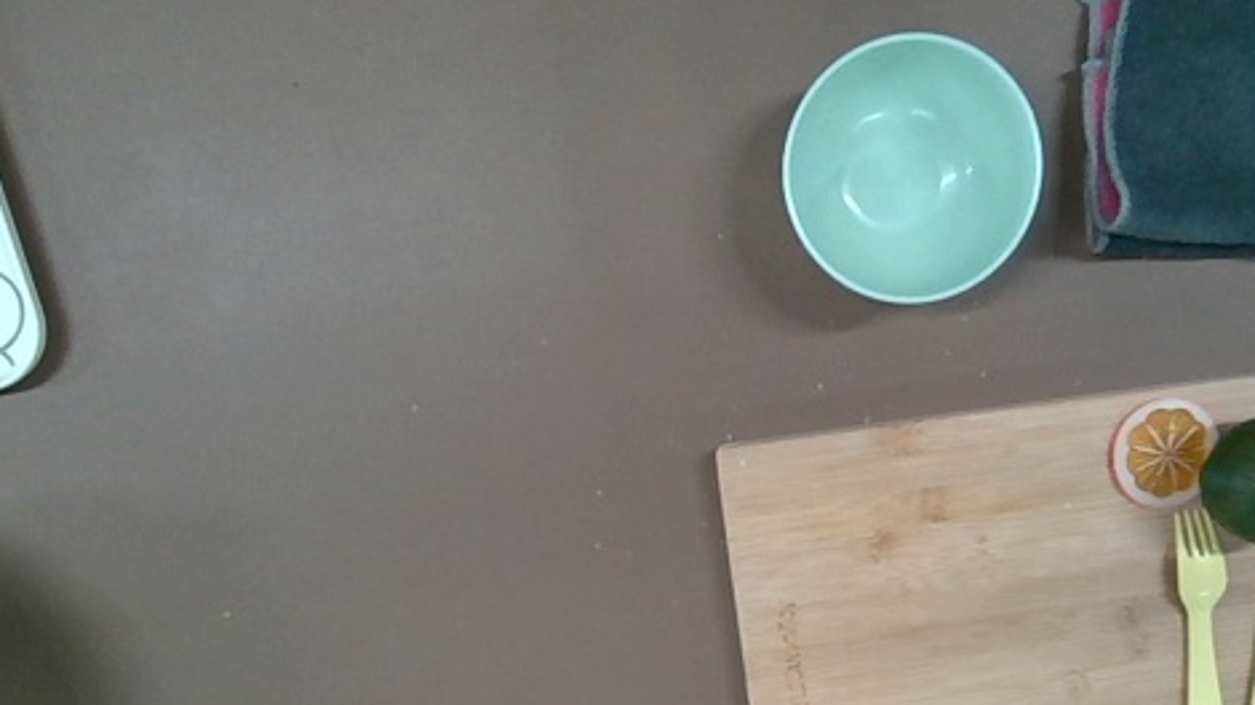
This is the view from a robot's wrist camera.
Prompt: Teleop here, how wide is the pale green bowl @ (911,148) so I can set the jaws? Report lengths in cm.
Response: 11.9 cm

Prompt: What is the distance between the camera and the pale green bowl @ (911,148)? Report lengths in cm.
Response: 51.0 cm

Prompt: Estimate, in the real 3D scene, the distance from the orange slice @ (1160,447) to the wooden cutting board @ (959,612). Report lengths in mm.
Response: 135 mm

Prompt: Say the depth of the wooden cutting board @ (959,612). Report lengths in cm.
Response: 55.7 cm

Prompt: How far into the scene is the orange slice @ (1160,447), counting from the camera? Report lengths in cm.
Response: 53.7 cm

